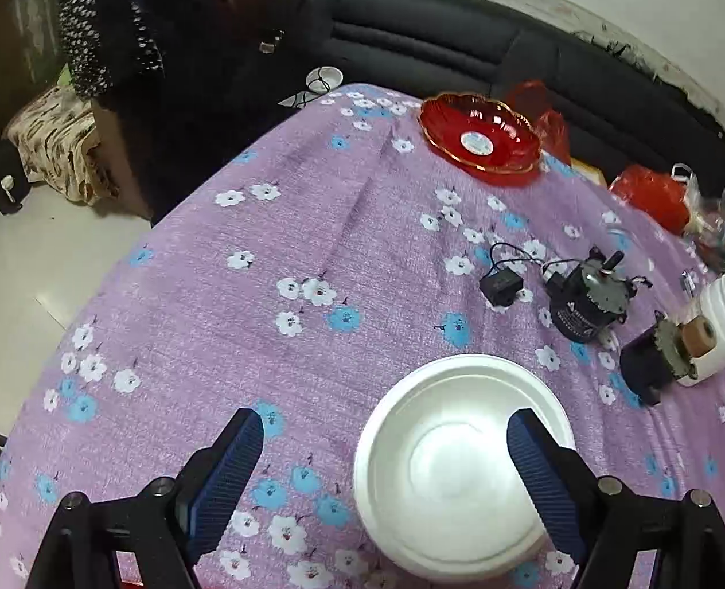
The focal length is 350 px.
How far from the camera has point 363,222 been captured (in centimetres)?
31.5

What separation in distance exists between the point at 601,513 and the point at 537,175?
42.3 centimetres

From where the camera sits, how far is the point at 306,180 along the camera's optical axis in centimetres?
33.6

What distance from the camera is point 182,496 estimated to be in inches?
2.64

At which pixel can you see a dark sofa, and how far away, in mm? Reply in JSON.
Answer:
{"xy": [473, 44], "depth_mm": 938}

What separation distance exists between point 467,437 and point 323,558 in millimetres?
122

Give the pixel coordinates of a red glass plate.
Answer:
(477, 139)

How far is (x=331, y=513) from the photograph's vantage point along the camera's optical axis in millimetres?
187

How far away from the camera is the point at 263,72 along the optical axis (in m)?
1.07

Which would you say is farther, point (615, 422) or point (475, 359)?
point (615, 422)

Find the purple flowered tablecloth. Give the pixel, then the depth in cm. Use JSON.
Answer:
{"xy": [301, 249], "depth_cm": 29.0}

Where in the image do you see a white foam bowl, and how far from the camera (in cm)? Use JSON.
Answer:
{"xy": [459, 468], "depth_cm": 20.1}

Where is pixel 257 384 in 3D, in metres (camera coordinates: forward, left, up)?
(0.226, 0.072, -0.060)

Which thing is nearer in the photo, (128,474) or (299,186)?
(128,474)

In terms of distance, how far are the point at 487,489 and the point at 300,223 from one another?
25.7cm

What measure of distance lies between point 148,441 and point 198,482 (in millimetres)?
167

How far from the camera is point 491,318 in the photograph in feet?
0.90

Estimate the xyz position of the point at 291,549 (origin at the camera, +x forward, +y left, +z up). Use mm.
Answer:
(171, 46, -154)

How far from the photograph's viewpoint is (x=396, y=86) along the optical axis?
3.603ft

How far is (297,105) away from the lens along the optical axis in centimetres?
106.3

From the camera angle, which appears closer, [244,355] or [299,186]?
[244,355]
